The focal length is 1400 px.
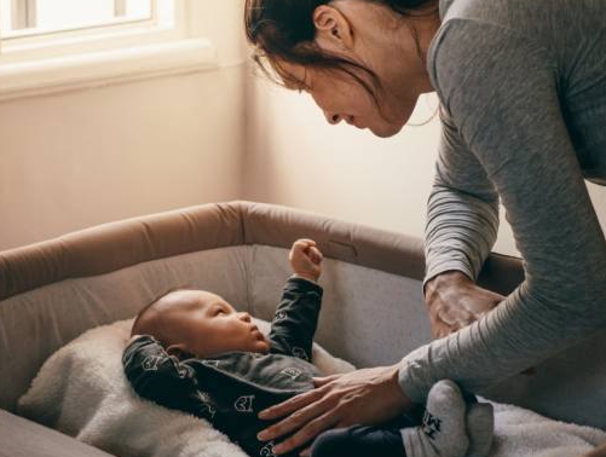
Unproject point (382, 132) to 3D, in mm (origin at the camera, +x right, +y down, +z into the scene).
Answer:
(93, -112, 1626)

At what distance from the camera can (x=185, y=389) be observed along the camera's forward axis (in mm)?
1782

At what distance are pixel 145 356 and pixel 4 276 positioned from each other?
0.22m

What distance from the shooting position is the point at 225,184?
306 centimetres

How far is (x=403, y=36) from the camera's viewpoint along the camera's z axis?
5.03ft

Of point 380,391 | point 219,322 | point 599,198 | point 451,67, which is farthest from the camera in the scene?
point 599,198

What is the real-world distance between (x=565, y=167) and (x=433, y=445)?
40 cm

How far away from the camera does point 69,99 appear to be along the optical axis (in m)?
2.69

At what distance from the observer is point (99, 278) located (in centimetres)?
201

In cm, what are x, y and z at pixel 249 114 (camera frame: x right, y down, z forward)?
(-12, -25, 305)

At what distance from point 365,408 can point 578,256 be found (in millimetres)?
379

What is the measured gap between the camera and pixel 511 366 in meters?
1.51

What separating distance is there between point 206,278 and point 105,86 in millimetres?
749

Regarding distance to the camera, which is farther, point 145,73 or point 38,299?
point 145,73

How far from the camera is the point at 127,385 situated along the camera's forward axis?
5.94 ft

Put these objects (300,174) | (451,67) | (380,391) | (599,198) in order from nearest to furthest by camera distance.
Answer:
(451,67) < (380,391) < (599,198) < (300,174)

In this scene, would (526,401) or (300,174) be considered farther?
(300,174)

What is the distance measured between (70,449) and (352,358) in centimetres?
62

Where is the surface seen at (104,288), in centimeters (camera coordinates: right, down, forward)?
(-28, 9, 201)

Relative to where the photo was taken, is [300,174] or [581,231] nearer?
[581,231]

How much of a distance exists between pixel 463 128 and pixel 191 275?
82cm

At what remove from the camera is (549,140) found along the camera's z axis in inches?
52.5

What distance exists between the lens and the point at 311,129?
9.59 ft
